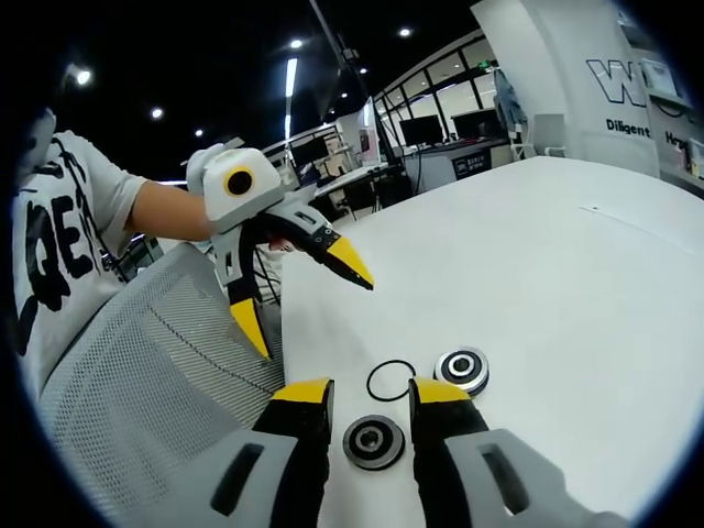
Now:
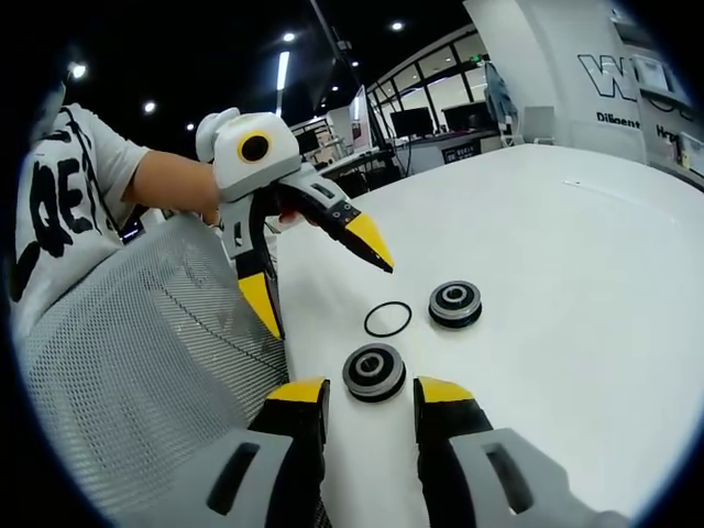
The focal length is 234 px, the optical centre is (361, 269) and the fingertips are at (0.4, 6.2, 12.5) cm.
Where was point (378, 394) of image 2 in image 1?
[381, 466]
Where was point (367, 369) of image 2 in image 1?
[368, 444]
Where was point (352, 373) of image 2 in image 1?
[353, 447]
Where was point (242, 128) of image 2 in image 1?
[227, 163]
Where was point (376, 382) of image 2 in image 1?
[378, 456]
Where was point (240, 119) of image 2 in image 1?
[225, 155]
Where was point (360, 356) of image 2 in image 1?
[359, 429]
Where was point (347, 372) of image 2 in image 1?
[347, 444]
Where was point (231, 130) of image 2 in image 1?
[218, 166]
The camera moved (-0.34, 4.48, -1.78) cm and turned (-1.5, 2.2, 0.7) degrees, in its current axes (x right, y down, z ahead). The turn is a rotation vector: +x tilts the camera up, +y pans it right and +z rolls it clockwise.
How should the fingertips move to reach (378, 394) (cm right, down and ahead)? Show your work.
Same point in image 1: (381, 466)
Lens distortion: too large to triangulate
Depth by eye ≈ 12.9 cm
Right of the camera ≈ 1.0 cm
Down from the camera ≈ 7.7 cm
Offset = (right, down, depth) - fingertips = (1.0, 7.7, 12.9) - (0.4, 6.2, 12.5) = (0.6, 1.5, 0.4) cm
Between the fingers? maybe
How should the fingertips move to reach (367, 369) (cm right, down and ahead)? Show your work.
Same point in image 1: (368, 444)
Lens distortion: too large to triangulate
Depth by eye ≈ 14.3 cm
Right of the camera ≈ 0.4 cm
Down from the camera ≈ 6.5 cm
Offset = (right, down, depth) - fingertips = (0.4, 6.5, 14.3) - (0.4, 6.2, 12.5) = (0.0, 0.3, 1.8) cm
Between the fingers? no
